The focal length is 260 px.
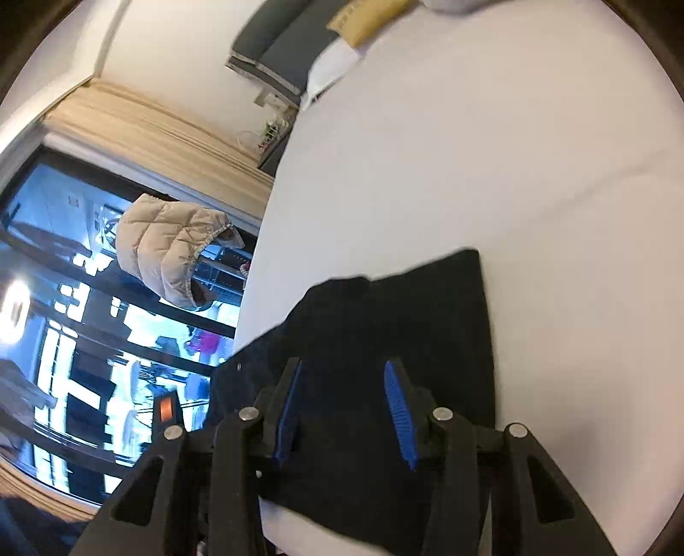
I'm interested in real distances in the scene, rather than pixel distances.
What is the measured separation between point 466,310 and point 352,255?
179 mm

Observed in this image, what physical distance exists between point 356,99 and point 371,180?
0.412 meters

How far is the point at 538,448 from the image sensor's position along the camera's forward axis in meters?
0.053

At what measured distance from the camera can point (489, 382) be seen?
0.145 meters

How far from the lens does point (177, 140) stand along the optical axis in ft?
4.039

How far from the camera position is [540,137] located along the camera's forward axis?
161mm

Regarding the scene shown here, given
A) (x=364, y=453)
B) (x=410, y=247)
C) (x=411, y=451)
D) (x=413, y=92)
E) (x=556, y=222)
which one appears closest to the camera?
(x=411, y=451)

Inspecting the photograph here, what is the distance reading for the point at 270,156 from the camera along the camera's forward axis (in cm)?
148.2

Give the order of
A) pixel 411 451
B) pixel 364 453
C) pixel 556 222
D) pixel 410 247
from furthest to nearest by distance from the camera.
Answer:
1. pixel 410 247
2. pixel 364 453
3. pixel 556 222
4. pixel 411 451

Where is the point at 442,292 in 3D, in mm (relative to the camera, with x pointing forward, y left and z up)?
(194, -77, 3)

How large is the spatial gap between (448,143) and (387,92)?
1.044ft

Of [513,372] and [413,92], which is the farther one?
[413,92]

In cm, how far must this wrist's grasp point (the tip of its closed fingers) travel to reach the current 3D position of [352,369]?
10.6

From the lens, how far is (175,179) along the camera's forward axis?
1.224m

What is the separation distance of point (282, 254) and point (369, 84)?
0.536 metres

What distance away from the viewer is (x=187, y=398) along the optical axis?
2.031 meters

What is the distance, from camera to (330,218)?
1.334 ft

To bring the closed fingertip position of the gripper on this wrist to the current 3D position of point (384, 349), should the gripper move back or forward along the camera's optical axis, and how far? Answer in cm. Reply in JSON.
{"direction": "forward", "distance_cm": 8.6}

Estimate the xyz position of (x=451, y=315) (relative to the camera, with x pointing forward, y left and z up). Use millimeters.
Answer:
(182, -80, -14)

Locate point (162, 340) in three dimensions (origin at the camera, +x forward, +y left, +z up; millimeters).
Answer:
(2134, 1779, -430)

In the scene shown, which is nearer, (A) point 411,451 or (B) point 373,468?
(A) point 411,451

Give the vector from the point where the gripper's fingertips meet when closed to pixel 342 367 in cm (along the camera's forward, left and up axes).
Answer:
(11.1, 0.1, -2.9)

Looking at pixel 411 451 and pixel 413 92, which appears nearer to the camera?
pixel 411 451

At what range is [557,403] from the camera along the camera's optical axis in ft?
0.354

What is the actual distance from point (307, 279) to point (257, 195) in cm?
144.4

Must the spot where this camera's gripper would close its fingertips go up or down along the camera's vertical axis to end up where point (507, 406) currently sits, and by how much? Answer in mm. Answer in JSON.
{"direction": "down", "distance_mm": 34}

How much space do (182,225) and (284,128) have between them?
89.4 centimetres
